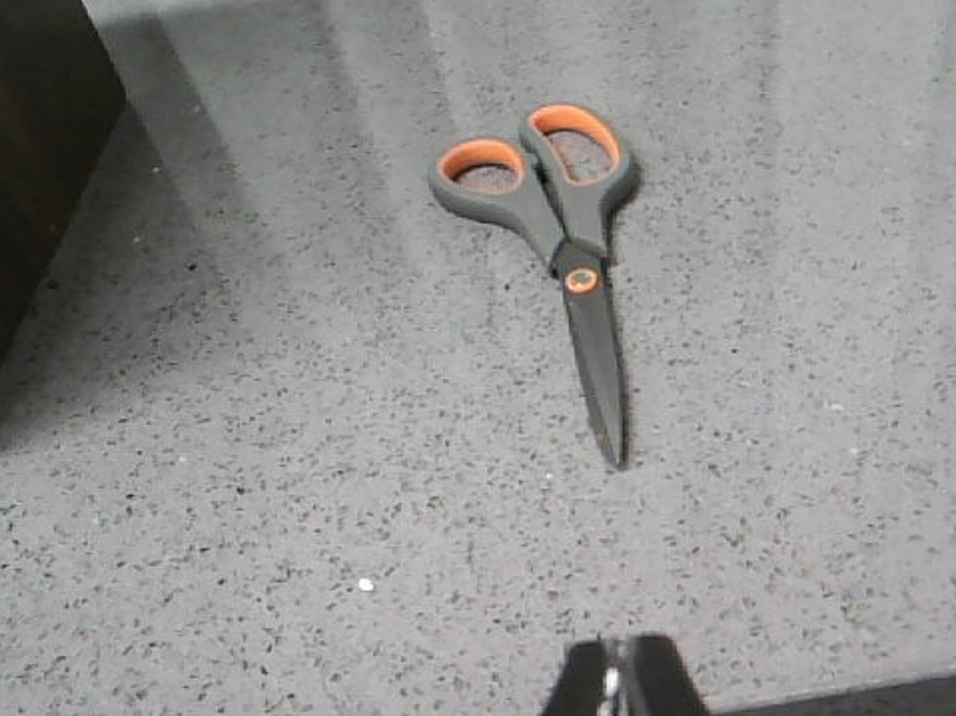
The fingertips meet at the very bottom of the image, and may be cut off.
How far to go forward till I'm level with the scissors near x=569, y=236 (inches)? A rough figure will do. 10 inches ahead.
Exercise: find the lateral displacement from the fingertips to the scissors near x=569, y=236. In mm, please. I'd say 15 millimetres left.
